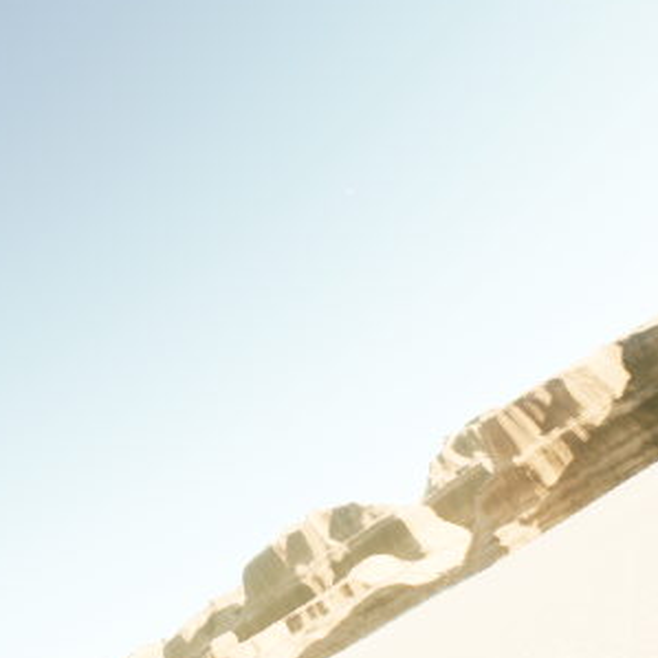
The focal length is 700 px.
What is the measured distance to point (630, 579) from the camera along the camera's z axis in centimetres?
2218

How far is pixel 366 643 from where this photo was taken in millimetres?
77559

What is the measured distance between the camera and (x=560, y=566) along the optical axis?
3858 centimetres

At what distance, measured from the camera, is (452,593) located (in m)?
75.8

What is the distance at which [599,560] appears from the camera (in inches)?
1241

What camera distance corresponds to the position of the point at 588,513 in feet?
233

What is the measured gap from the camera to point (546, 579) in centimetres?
3578

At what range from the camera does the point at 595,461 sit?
85.8m

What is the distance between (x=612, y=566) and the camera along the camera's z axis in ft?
89.2
